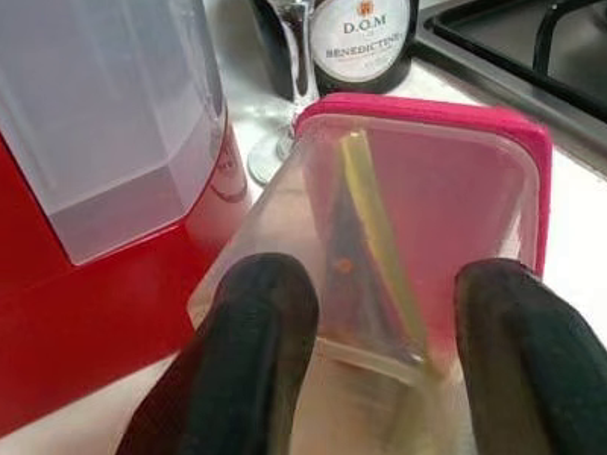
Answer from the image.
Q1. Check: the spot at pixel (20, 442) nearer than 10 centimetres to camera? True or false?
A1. false

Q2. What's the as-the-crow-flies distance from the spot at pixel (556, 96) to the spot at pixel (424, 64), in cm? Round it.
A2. 9 centimetres

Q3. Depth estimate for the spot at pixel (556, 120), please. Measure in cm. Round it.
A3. 29 centimetres

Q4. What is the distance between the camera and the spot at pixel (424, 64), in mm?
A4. 360 millimetres

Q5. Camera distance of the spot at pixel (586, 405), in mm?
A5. 62 millimetres

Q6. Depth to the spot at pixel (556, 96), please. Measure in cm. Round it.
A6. 30 centimetres

